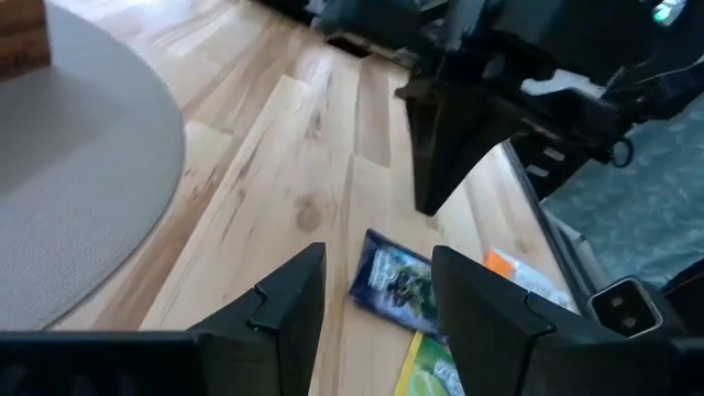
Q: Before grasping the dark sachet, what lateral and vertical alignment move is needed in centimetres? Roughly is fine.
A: It needs 1 cm to the right and 8 cm down.
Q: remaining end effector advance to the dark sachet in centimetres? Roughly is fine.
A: 10 cm.
